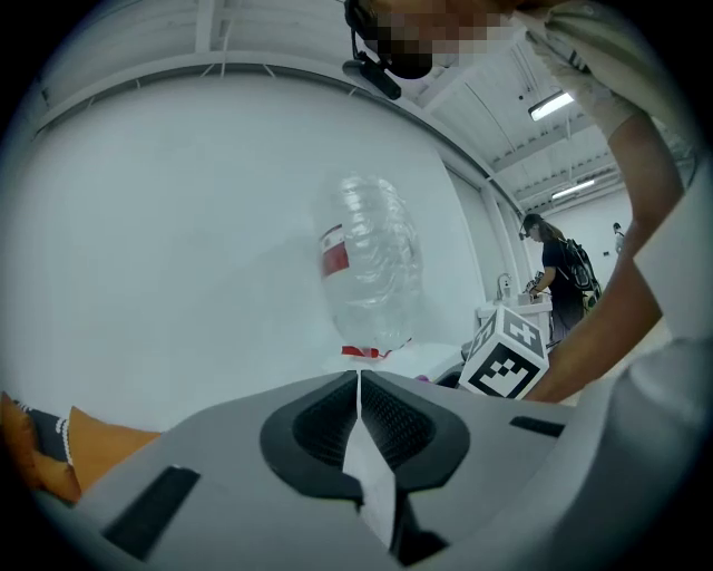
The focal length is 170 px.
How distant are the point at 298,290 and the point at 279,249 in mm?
148

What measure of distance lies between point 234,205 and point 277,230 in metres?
0.171

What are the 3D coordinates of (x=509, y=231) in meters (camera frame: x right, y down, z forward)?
(2.398, -0.857, 2.019)

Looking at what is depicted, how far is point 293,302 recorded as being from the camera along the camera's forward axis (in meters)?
0.510

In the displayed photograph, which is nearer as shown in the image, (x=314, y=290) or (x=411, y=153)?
(x=314, y=290)

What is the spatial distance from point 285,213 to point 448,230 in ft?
3.130

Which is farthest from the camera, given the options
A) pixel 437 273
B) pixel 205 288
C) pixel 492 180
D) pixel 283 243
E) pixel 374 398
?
pixel 492 180

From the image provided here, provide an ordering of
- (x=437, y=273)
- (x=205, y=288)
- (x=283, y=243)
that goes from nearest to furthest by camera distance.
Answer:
(x=205, y=288)
(x=283, y=243)
(x=437, y=273)

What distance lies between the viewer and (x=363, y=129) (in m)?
0.720

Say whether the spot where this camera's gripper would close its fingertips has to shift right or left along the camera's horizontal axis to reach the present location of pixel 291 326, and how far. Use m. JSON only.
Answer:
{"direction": "left", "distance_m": 0.209}

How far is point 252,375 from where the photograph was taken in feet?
1.378

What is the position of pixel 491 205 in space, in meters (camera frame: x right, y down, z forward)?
(1.921, -1.140, 1.866)

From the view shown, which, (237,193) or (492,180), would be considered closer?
(237,193)

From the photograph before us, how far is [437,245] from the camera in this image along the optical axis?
2.927 ft

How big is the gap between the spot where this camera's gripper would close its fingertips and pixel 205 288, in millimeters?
519

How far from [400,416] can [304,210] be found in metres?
0.628

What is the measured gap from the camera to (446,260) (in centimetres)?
92.2

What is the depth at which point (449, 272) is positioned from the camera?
0.927 metres

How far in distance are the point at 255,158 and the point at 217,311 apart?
1.807 feet

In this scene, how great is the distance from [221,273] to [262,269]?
12.4 cm

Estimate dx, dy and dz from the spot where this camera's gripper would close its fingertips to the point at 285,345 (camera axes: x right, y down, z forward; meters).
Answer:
(-0.224, 0.128, 0.371)

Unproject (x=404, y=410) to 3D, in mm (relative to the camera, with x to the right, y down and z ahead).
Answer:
(23, 58, 67)

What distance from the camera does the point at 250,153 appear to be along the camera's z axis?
470mm

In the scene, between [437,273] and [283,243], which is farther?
[437,273]

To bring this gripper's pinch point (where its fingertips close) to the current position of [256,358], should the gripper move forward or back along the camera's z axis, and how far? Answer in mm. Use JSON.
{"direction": "forward", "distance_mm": 325}

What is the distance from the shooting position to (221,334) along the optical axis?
394 millimetres

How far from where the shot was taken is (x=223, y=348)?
39.2cm
